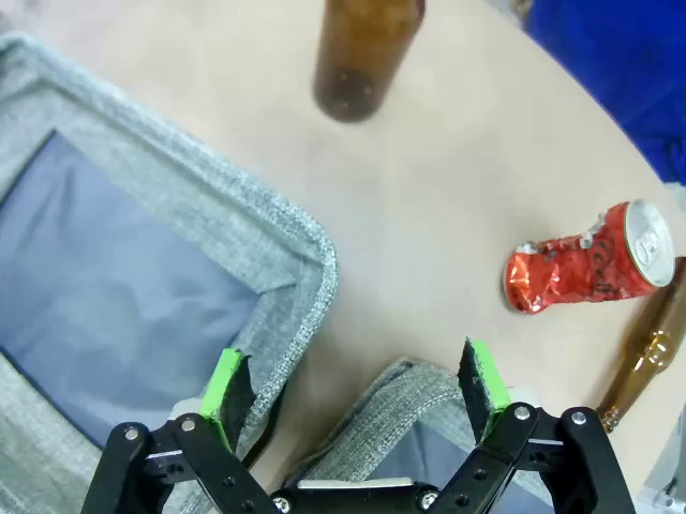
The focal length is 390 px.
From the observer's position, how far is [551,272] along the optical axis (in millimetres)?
242

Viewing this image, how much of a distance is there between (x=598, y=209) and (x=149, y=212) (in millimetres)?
372

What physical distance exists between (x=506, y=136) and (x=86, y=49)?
0.371 m

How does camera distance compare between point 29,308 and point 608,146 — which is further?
point 608,146

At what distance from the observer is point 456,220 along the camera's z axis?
0.281 m

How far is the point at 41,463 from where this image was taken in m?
0.173

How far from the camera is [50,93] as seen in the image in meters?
0.216

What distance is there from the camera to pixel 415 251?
10.80 inches

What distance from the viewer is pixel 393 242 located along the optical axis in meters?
0.273

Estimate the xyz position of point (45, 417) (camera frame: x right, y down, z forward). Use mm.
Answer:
(-210, 107, 201)

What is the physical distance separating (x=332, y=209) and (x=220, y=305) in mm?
100

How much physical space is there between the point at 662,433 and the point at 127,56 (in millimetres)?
650

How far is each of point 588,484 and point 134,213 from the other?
27.9 cm

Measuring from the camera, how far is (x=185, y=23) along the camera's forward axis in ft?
0.866

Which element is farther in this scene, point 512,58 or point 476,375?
point 512,58

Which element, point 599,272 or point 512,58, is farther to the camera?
point 512,58

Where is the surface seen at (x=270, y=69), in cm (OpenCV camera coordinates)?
(-5.6, -15.1, 27.1)

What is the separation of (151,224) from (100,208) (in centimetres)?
4.4

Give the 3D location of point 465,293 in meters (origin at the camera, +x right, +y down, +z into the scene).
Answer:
(0.089, 0.022, 0.277)

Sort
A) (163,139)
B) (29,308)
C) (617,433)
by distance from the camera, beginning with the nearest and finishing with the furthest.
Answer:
(163,139) < (29,308) < (617,433)

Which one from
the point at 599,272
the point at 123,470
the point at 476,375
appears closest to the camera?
the point at 123,470

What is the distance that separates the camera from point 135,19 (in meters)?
0.257

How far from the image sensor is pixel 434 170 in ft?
0.925
